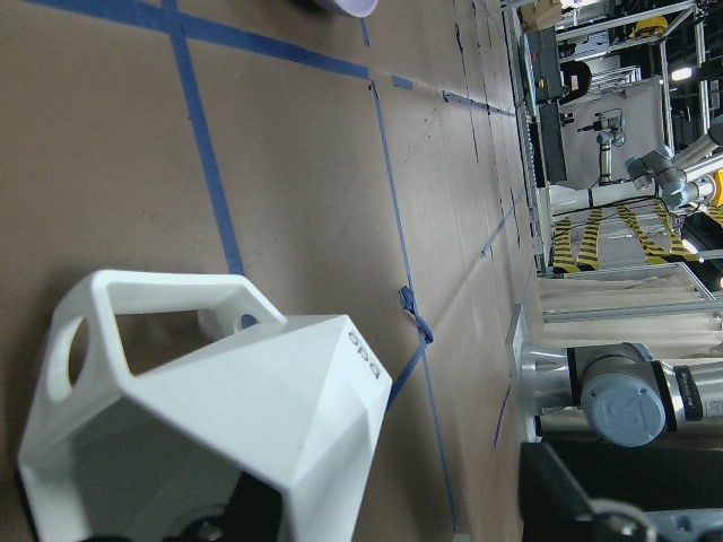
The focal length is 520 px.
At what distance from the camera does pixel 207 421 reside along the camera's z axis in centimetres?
11.9

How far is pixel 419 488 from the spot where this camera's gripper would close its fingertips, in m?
0.287

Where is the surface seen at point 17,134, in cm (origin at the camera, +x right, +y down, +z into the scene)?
(-9.6, -3.7, 14.3)

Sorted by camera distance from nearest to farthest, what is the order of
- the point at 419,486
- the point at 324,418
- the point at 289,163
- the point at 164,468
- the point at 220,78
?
the point at 324,418 → the point at 164,468 → the point at 220,78 → the point at 289,163 → the point at 419,486

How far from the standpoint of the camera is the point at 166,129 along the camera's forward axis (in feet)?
0.648

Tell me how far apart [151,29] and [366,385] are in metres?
0.155

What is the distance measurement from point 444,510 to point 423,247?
0.244m

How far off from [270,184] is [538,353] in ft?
2.814

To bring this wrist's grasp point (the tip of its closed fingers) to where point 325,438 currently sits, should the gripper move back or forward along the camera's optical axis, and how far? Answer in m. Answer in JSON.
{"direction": "back", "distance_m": 0.021}

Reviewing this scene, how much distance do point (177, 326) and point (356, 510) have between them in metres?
0.092

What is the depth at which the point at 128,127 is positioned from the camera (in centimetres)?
18.0

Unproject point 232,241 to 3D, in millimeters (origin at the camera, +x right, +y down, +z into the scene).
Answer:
(-58, -13, 228)

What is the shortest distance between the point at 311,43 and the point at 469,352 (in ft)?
1.431

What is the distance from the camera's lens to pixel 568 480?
0.128 metres

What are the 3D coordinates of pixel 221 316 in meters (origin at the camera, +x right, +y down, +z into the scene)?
(-0.055, 0.018, 0.200)

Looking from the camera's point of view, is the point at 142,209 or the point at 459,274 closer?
the point at 142,209

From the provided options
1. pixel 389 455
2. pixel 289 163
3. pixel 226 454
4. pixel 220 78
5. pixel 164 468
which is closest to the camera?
pixel 226 454

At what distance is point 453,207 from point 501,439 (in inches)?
14.59

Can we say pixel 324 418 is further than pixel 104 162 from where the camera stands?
No

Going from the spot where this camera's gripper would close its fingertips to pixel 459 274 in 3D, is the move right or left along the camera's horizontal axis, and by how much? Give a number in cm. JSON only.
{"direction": "right", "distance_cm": 10.2}

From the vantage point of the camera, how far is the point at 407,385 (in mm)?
421

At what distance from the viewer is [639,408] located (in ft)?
2.648

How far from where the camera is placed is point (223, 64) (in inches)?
9.28

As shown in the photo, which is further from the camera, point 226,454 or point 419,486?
point 419,486

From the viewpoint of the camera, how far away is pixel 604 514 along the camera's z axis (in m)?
0.113

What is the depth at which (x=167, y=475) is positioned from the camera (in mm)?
166

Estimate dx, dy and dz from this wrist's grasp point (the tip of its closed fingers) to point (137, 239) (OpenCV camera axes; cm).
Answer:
(-9.0, -6.9, 1.8)
